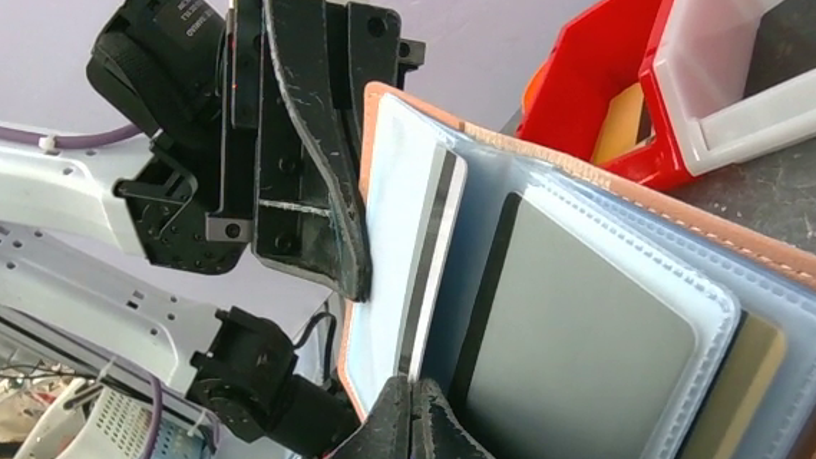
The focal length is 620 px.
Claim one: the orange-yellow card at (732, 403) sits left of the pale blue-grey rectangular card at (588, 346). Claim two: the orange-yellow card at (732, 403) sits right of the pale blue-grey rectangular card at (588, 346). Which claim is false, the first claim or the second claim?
the first claim
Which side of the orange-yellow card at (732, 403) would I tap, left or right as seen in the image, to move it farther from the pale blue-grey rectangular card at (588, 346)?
left
